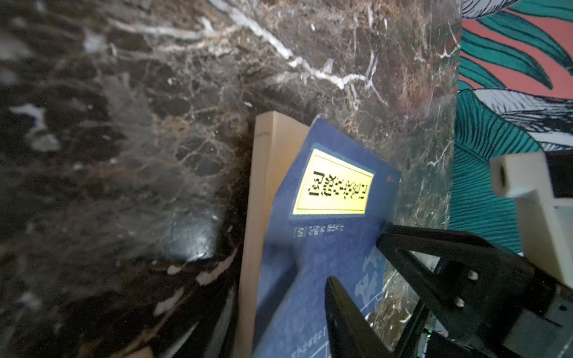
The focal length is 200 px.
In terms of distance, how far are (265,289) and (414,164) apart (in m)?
0.278

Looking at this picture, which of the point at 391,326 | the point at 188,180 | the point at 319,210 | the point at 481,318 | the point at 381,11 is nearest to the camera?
the point at 188,180

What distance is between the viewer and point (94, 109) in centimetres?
6.3

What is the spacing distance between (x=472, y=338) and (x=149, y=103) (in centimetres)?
23.4

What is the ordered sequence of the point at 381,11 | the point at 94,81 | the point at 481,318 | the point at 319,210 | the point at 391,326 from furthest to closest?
1. the point at 391,326
2. the point at 381,11
3. the point at 481,318
4. the point at 319,210
5. the point at 94,81

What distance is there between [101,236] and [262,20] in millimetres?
109

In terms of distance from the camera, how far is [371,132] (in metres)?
0.186

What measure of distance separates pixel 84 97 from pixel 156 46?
28 millimetres

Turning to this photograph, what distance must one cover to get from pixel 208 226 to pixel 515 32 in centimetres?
64.9

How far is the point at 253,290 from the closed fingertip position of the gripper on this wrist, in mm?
17

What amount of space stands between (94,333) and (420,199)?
0.371 m

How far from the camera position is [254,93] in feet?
0.331

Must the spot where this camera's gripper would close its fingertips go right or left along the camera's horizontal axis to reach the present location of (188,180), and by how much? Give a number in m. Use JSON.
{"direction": "left", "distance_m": 0.038}

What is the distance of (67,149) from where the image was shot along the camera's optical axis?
0.060 m

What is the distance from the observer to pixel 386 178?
188mm

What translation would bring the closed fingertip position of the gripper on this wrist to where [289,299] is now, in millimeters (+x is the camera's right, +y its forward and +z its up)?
(5, 3, -6)

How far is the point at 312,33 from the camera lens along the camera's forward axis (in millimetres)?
125

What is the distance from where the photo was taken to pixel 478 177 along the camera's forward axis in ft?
1.570

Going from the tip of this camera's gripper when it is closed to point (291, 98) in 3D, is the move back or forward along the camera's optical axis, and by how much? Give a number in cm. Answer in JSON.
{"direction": "forward", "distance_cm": 2.3}

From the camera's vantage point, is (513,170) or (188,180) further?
(513,170)

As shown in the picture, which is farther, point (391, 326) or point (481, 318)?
point (391, 326)

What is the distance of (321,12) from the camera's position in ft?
0.421

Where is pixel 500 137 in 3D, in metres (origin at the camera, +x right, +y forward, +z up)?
(0.483, 0.438, 0.072)

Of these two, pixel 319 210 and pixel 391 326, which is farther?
pixel 391 326

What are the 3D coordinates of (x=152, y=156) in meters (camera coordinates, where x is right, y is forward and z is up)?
(-0.048, 0.075, 0.006)

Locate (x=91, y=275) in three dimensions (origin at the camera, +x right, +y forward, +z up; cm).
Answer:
(-6.2, 6.6, -3.2)

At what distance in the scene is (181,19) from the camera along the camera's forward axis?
7.7 cm
